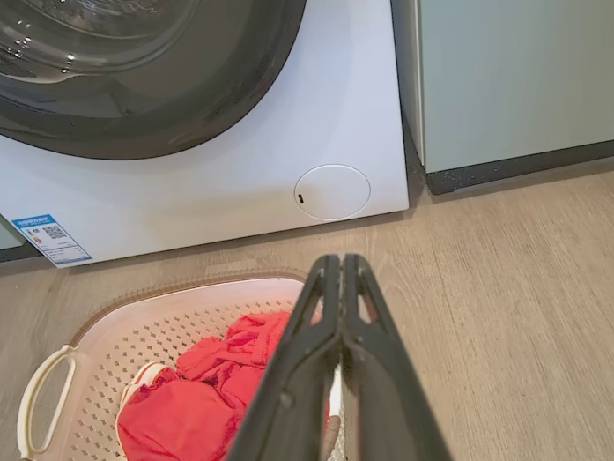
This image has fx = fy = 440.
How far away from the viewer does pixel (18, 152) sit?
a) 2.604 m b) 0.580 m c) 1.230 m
b)
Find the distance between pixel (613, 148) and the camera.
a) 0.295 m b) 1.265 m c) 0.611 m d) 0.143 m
c)
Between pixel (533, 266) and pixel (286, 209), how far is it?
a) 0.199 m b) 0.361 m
b)
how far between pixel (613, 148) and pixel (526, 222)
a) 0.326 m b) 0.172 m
b)
